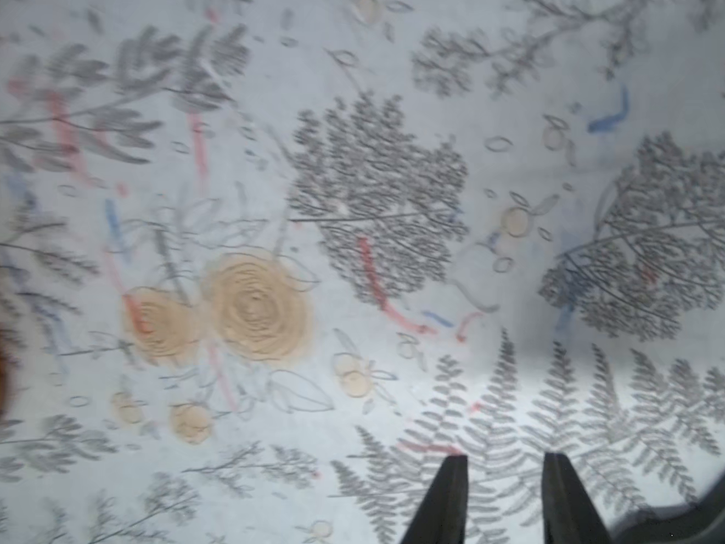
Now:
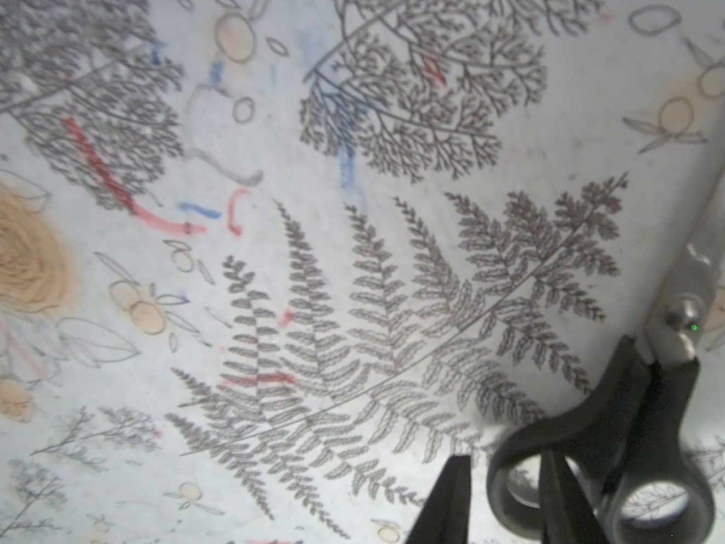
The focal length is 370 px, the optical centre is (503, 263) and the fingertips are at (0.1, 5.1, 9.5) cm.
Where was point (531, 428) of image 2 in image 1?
[643, 525]
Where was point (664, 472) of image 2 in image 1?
out of view
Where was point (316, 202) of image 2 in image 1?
[533, 334]
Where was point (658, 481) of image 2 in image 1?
out of view
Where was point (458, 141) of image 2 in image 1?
[651, 319]
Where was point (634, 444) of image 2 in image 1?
out of view
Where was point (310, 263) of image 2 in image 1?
[510, 372]
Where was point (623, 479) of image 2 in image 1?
out of view
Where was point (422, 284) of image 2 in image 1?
[592, 405]
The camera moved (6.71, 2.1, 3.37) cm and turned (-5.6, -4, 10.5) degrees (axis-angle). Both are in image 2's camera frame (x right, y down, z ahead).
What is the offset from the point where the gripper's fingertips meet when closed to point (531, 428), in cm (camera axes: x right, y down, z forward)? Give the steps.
Match in image 1: (643, 525)
Lens distortion: small
Corrected for the turn = (643, 525) rotated by (5.6, 4, -10.5) degrees = (706, 451)
Parallax in x = 706 − 531 = 175 px
Pixels from centre = 706 − 503 = 203 px
Depth = (focal length × move right − pixels from centre × move ahead) ÷ parallax = (370 × 6.71 − 203 × 3.37) ÷ 175 = (2482.7 − 684.11) ÷ 175 = 1798.59 ÷ 175 = 10.3 cm
Right of the camera ≈ 0.8 cm
Down from the camera ≈ 4.3 cm
From the fingertips = (right, down, depth) − fingertips = (0.8, 4.3, 10.3) − (0.1, 5.1, 9.5) = (0.7, -0.8, 0.8) cm
Is that point where the fingertips would close? maybe
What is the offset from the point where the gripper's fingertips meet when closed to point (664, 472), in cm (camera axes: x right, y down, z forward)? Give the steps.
Match in image 1: out of view, so can't triangulate
Depth by eye ≈ 9.9 cm
Right of the camera ≈ 4.3 cm
Down from the camera ≈ 5.2 cm
From the fingertips = (right, down, depth) − fingertips = (4.3, 5.2, 9.9) − (0.1, 5.1, 9.5) = (4.2, 0.1, 0.4) cm
Is that point where the fingertips would close? maybe
